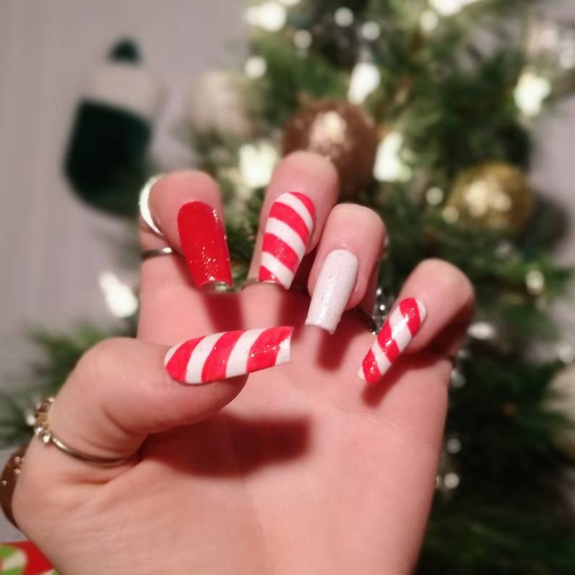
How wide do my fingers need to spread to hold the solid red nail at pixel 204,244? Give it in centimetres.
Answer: 1.0 centimetres
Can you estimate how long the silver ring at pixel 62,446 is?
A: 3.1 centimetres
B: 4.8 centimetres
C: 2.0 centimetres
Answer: C: 2.0 centimetres
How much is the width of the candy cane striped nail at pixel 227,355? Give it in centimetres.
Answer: 1.0 centimetres
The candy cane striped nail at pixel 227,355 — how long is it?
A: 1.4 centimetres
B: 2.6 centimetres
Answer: B: 2.6 centimetres
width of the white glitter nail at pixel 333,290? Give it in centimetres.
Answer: 0.9 centimetres
